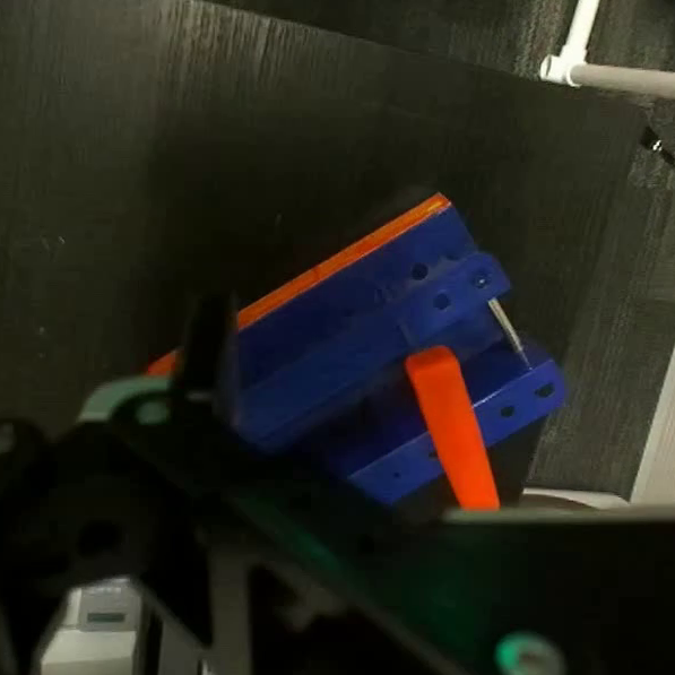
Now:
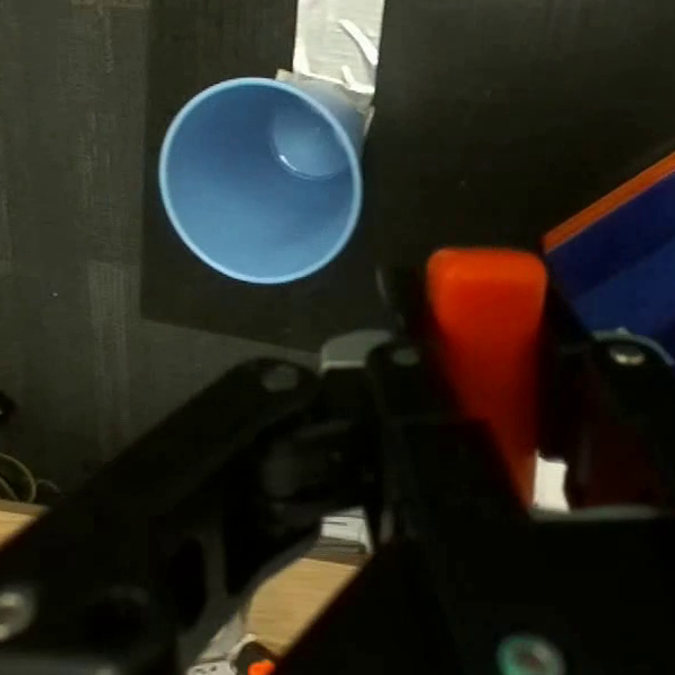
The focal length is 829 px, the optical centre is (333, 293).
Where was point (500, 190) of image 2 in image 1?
[86, 341]
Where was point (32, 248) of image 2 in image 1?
out of view
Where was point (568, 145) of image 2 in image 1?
[153, 295]
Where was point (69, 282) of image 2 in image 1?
out of view
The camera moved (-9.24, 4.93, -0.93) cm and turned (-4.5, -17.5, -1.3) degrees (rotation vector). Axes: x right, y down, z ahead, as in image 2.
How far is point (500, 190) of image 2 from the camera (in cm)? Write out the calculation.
Same point in image 1: (86, 341)
Lens distortion: small
With the camera's turn undone = (86, 341) rotated by (4.5, 17.5, 1.3) degrees = (346, 272)
Parallax in x = 346 − 500 = -154 px
Pixels from centre = 346 − 333 = 13 px
Depth = (focal length × move right − pixels from centre × move ahead) / parallax = (829 × (-9.24) − 13 × (-0.93)) / (-154) = (-7659.96 − (-12.09)) / (-154) = -7647.87 / (-154) = 49.7 cm
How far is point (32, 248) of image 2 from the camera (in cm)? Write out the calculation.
Same point in image 1: out of view, so can't triangulate
Depth by eye ≈ 167.0 cm
